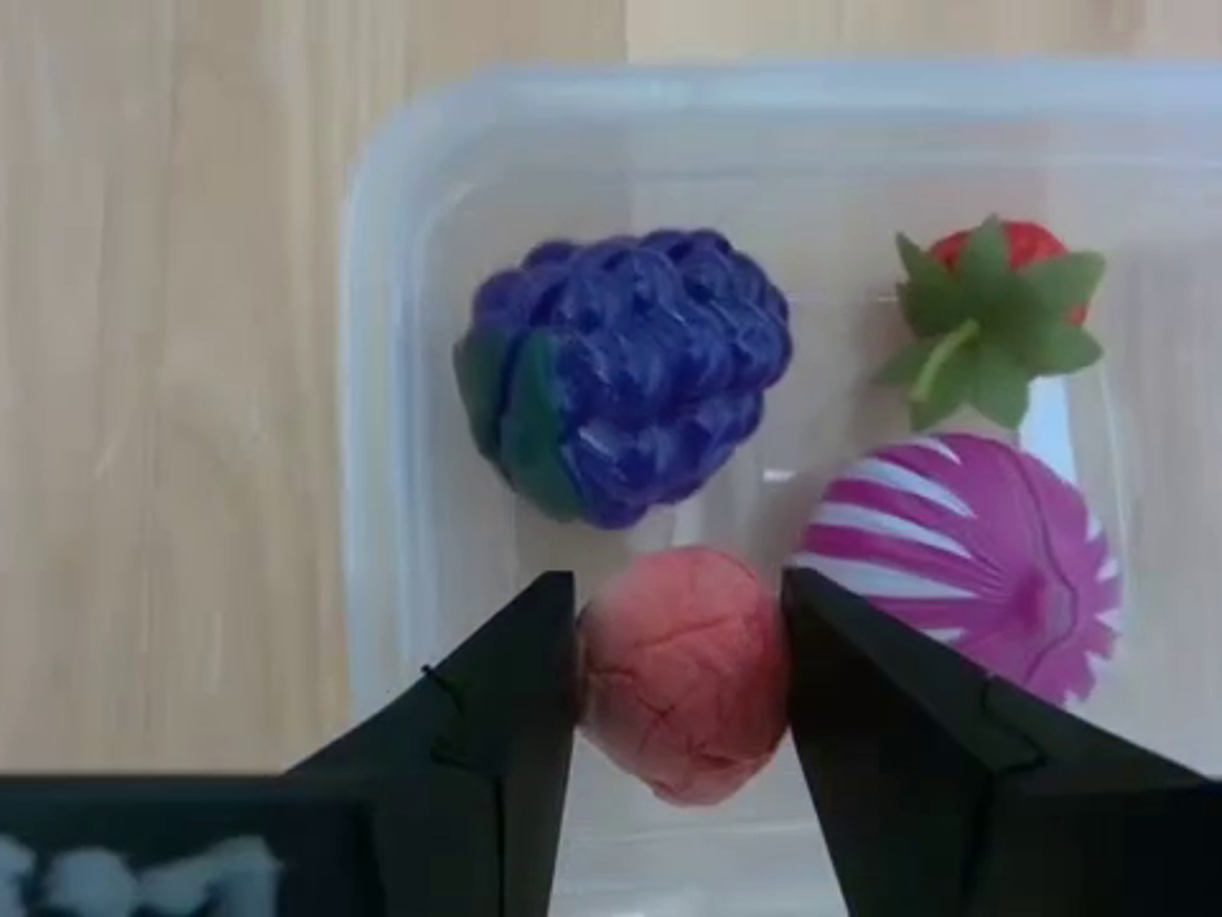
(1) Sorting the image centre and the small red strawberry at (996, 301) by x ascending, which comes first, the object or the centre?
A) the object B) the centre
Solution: B
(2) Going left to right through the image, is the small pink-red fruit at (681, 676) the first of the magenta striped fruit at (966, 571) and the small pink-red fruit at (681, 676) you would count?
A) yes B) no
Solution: A
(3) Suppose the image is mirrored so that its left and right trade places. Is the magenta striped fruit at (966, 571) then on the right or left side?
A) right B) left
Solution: B
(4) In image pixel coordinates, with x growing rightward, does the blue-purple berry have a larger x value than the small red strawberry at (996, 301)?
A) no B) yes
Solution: A
